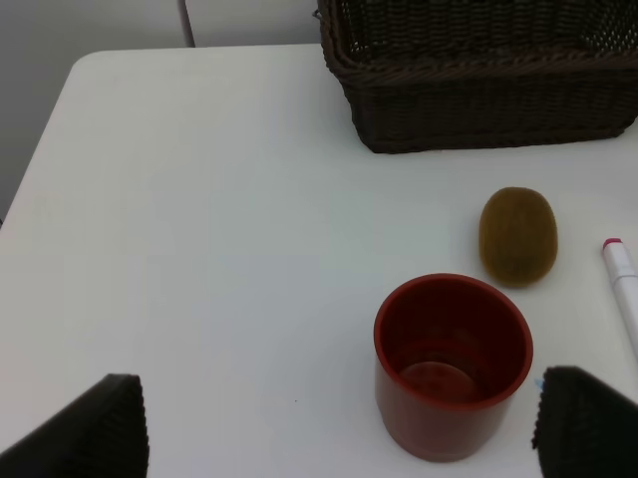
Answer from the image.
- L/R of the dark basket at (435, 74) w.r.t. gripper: Right
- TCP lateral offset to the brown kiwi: Right by 0.140 meters
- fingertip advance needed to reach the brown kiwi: 0.304 meters
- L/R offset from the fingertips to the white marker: Right by 0.212 meters
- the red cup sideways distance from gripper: Right by 0.080 meters
